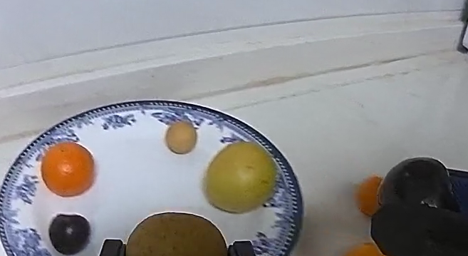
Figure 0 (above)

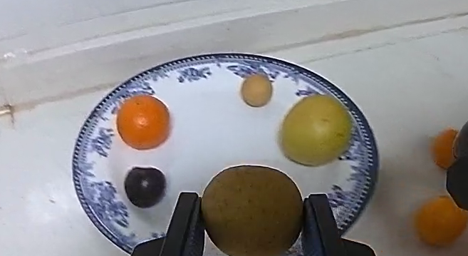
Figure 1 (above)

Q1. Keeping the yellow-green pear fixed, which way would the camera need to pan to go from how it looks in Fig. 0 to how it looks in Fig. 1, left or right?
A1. left

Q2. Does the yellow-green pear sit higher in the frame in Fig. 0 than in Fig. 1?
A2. no

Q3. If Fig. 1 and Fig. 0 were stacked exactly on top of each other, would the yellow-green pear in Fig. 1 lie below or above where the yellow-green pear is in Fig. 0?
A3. above

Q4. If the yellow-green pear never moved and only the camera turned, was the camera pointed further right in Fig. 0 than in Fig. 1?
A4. yes

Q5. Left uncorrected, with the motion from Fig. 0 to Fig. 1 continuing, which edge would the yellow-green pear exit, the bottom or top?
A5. top

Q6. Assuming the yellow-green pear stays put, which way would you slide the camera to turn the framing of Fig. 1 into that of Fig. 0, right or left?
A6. right

